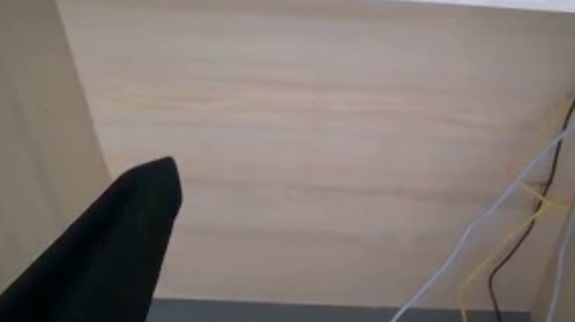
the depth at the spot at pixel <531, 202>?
103.9 cm
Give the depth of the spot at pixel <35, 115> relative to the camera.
88.2 cm
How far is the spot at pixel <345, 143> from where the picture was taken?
101.6 cm
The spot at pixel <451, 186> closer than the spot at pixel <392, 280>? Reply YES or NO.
YES
